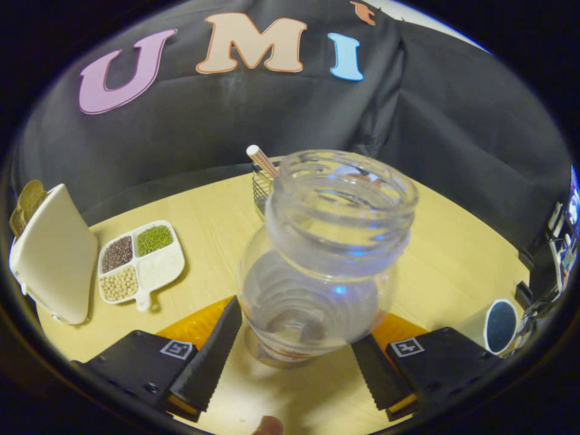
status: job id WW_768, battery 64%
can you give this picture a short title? clear jar on a tabletop
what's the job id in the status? WW_768
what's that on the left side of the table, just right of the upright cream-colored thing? it's a white divided dish with different beans or grains in its sections.
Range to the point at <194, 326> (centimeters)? Approximately 8.9 cm.
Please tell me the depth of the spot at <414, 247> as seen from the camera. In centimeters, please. Approximately 29.0 cm.
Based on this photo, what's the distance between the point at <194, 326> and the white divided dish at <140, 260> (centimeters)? Approximately 19.8 cm.
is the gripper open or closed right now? open, with its jaws apart
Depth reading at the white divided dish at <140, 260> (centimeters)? Approximately 21.3 cm.
